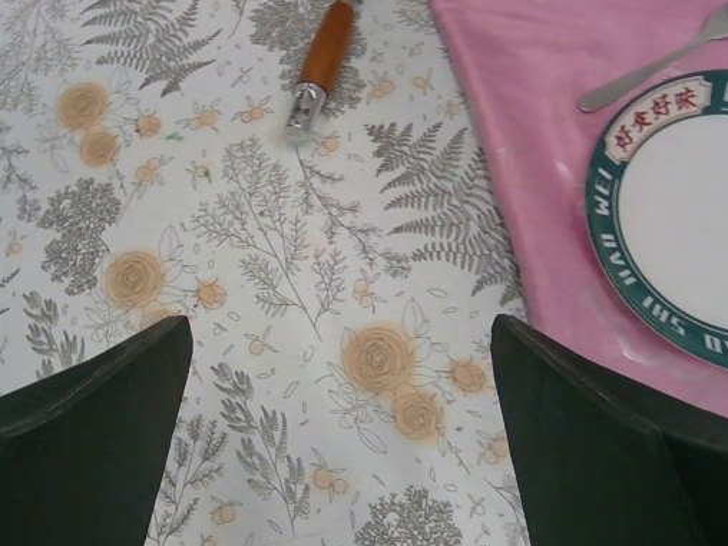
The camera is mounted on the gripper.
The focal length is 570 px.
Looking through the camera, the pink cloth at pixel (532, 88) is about 39.3 cm away.
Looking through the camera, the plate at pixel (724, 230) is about 35.9 cm away.
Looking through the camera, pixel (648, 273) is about 35.2 cm away.
